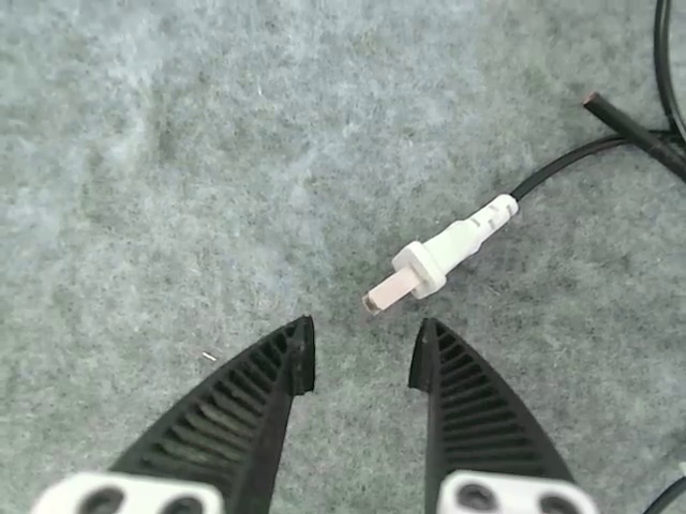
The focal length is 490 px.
The 3D distance between the black lead located at <570, 157> and the surface at <502, 322> comes to 0.05 meters.
Measured point to point, the surface at <381, 239> and the surface at <249, 417> are 0.07 meters apart.
Between the surface at <226, 16> and the surface at <249, 417>, the lens is nearest to the surface at <249, 417>.
The range from the camera to the black lead located at <570, 157> is 0.15 meters.
From the viewpoint of this photo, the surface at <209, 242> is 0.15 meters away.
